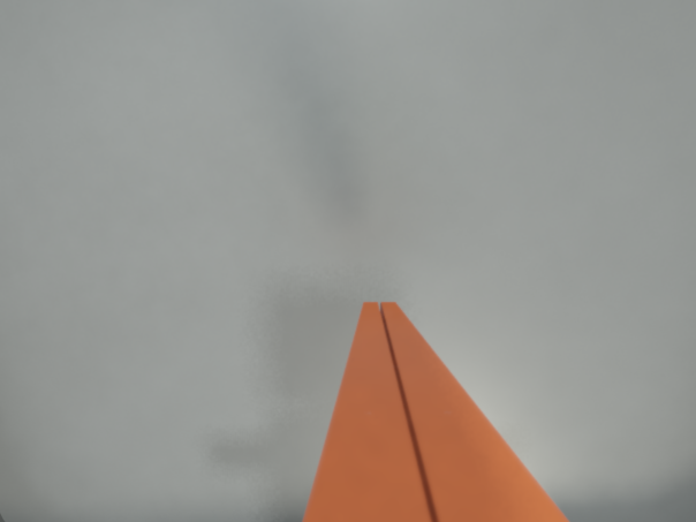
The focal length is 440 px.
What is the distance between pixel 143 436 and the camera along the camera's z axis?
0.164 m

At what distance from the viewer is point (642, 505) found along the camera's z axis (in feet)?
0.604

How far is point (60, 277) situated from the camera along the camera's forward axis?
0.139 metres

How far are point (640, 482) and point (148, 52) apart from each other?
0.233m

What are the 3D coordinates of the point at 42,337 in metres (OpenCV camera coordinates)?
(-0.103, 0.026, 0.147)

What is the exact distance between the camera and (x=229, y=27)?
11.4cm

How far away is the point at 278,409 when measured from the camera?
161mm

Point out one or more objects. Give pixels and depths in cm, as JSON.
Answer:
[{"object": "tray", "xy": [317, 190], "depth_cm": 13.0}]

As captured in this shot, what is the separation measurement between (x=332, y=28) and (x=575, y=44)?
65 millimetres

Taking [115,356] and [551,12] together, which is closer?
[551,12]

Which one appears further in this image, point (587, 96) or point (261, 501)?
point (261, 501)

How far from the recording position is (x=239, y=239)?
0.444ft

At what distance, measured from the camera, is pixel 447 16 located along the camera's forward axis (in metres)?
0.114

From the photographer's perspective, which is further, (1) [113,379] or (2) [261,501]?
(2) [261,501]

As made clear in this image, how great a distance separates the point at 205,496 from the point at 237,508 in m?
0.014

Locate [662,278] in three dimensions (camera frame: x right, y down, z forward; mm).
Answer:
(102, 6, 145)

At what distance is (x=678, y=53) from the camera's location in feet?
0.391

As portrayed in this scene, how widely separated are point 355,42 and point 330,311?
81 millimetres
